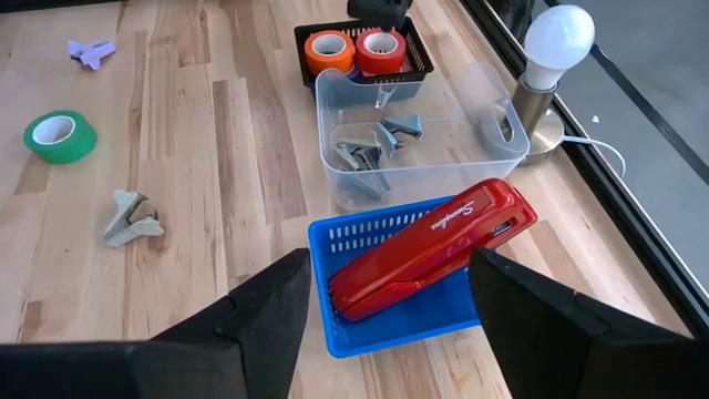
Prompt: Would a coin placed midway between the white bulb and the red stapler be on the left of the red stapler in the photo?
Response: no

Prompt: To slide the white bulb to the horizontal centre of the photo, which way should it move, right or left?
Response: left

